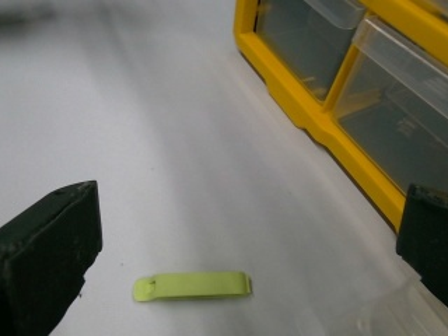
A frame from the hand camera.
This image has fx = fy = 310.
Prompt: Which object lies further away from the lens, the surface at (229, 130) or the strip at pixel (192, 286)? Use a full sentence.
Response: Between the surface at (229, 130) and the strip at pixel (192, 286), the one lying at greater depth is the surface at (229, 130).

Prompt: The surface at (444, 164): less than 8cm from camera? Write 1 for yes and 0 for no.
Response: 0

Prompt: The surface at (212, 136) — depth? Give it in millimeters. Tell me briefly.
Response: The depth of the surface at (212, 136) is 252mm.

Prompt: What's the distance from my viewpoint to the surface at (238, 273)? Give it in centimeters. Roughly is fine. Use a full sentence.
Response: The distance between the lens and the surface at (238, 273) is 18cm.

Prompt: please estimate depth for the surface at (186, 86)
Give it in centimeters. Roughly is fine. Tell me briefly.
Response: The surface at (186, 86) lies at roughly 28cm from the camera.

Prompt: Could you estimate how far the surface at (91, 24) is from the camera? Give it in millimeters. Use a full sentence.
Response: The surface at (91, 24) has a depth from the camera of 331mm.

